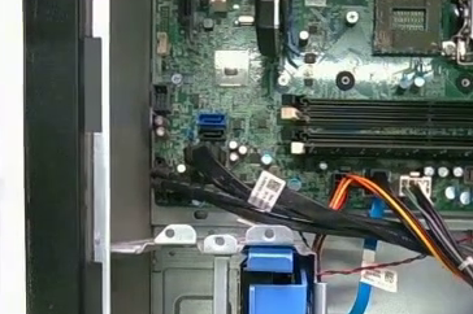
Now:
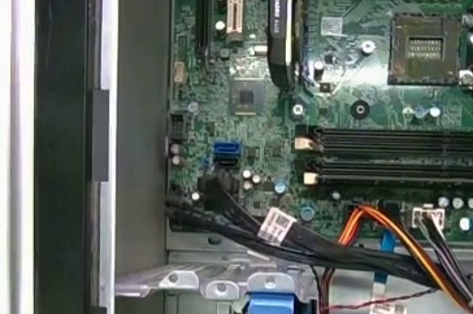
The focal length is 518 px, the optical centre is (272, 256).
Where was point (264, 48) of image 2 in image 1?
[248, 17]
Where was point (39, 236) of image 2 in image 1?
[30, 188]
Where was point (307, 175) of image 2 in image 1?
[294, 145]
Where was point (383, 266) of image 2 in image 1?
[374, 231]
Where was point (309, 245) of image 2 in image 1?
[300, 210]
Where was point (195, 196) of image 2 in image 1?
[181, 168]
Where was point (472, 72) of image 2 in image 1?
[455, 42]
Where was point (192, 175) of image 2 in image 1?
[177, 148]
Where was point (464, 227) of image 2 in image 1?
[450, 196]
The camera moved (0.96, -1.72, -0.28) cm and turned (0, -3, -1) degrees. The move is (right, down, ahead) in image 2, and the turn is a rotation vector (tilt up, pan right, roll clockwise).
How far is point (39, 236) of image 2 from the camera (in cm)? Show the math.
Match in image 1: (30, 188)
Lens distortion: small
With the camera's turn undone = (30, 188) rotated by (0, 3, 1) degrees = (63, 186)
Disparity in y = 186 - 236 = -50 px
Pixels from centre = 186 - 256 = -70 px
Depth = (focal length * move down - pixels from centre * move ahead) / disparity = (518 * (-1.72) - (-70) * (-0.28)) / (-50) = (-890.96 - 19.6) / (-50) = -910.56 / (-50) = 18.2 cm
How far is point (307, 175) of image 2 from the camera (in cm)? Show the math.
Match in image 1: (294, 145)
Lens distortion: small
With the camera's turn undone = (294, 145) rotated by (0, 3, 1) degrees = (323, 145)
Disparity in y = 145 - 175 = -30 px
Pixels from centre = 145 - 256 = -111 px
Depth = (focal length * move down - pixels from centre * move ahead) / disparity = (518 * (-1.72) - (-111) * (-0.28)) / (-30) = (-890.96 - 31.08) / (-30) = -922.04 / (-30) = 30.7 cm
